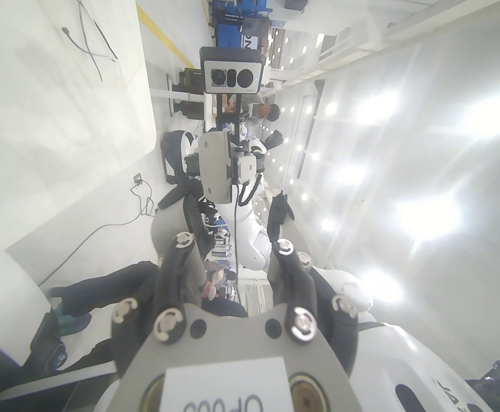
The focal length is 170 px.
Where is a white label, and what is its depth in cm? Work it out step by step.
Location: (256, 385)
Edge pixels: (164, 384), (288, 384)
Span in pixels = 288 - 164 = 124 px
Actual span ≈ 3.5 cm
Depth = focal length * actual span / span in pixels = 170 * 3.5 / 124 = 4.8 cm
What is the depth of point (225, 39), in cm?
435.1
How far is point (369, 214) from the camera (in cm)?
434.5
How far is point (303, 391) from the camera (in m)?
0.050
